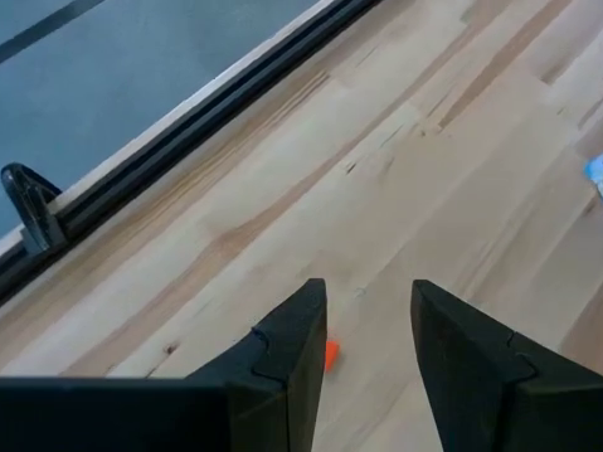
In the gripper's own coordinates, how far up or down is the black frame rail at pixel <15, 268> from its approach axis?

Go 2.9 in down.

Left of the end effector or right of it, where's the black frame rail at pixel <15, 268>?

Should be left.

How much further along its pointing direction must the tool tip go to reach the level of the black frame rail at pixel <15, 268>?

Still 6.8 in.

